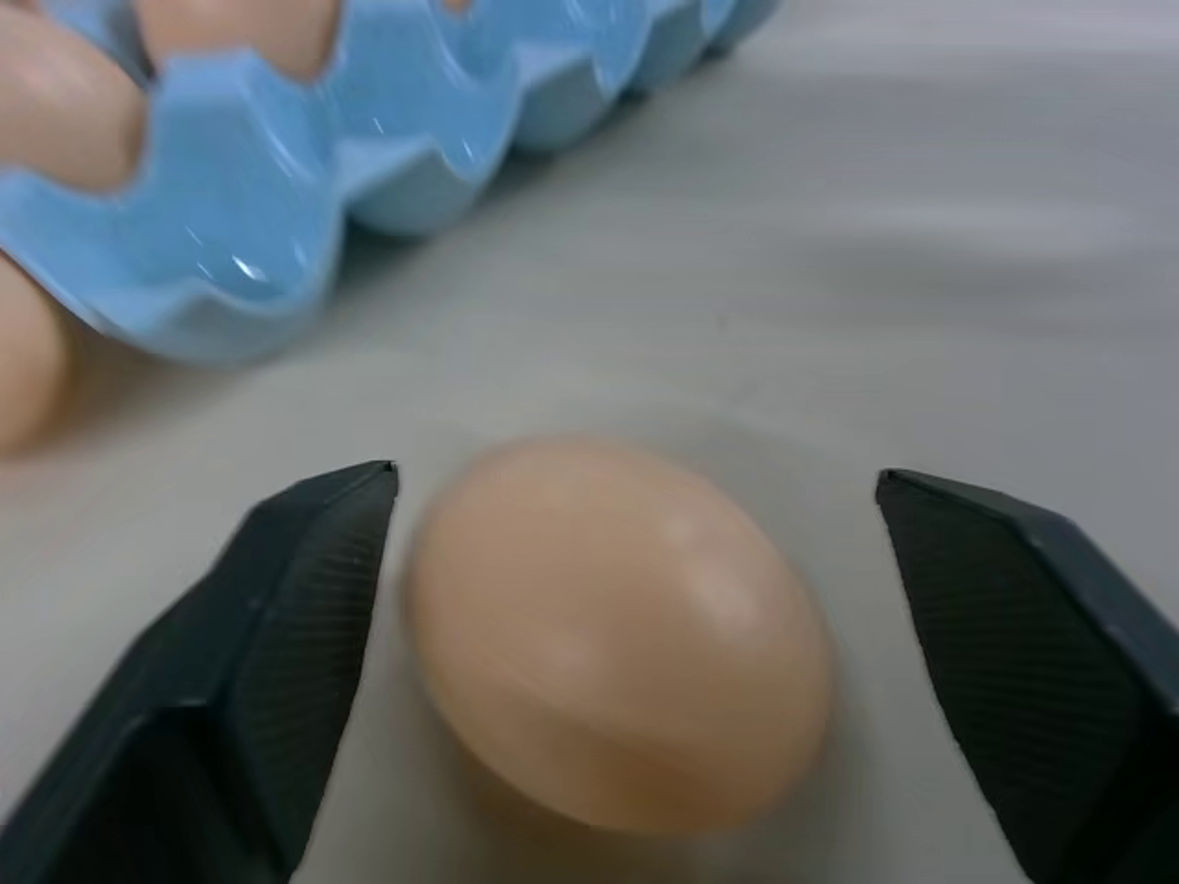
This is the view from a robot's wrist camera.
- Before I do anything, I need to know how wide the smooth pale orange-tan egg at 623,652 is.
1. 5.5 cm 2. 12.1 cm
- 1.
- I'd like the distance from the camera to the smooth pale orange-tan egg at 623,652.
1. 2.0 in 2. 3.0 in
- 2.
